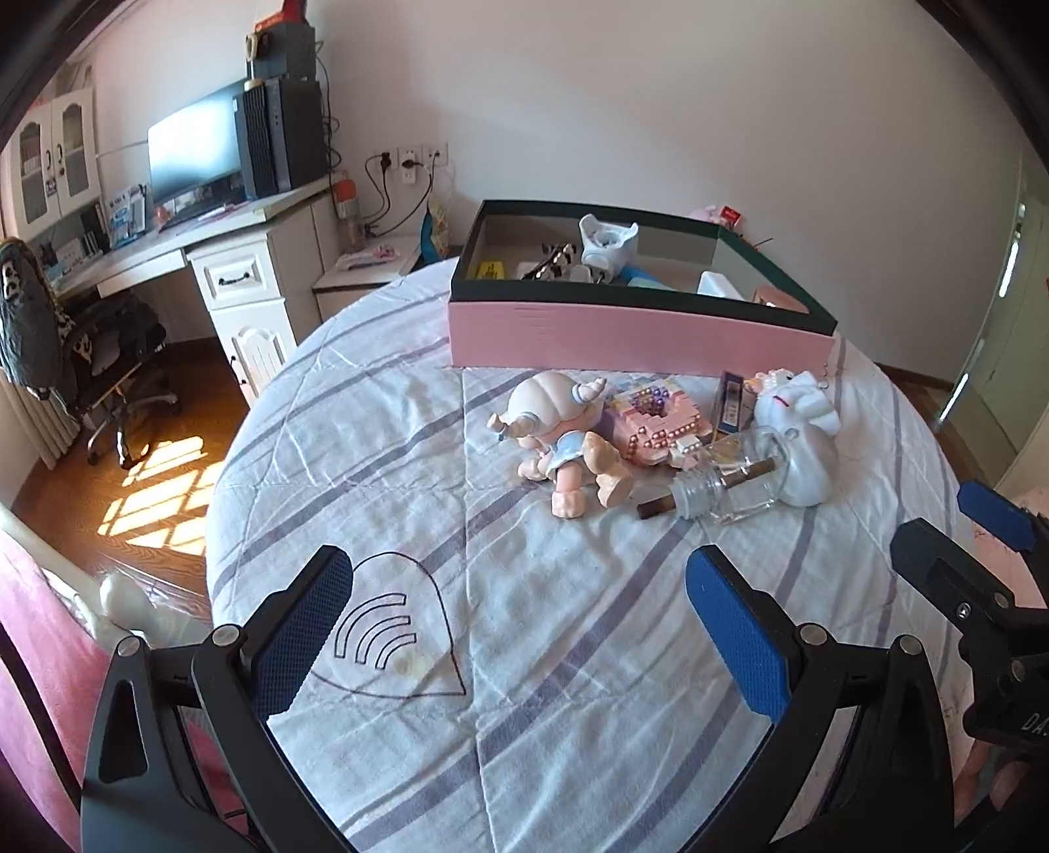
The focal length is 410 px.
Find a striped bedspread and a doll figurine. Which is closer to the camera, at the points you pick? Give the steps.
Striped bedspread: pixel (518, 679), depth: about 11.8 cm
Doll figurine: pixel (551, 416), depth: about 17.8 cm
Compare the depths: 11.8 < 17.8
Closer: striped bedspread
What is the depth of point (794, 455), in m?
0.16
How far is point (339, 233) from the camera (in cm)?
113.0
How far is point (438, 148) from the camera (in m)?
1.07
